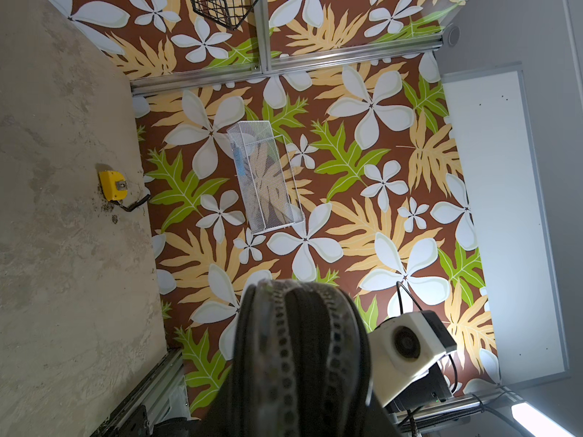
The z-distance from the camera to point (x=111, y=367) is 455 millimeters.
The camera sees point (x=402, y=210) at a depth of 747 millimeters.
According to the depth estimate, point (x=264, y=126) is 670 millimeters from the camera.
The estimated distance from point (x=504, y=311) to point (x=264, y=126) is 907 millimeters.
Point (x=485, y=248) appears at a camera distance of 763 millimeters.
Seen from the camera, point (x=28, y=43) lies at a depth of 390 millimeters.
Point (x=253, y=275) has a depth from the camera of 730 millimeters.
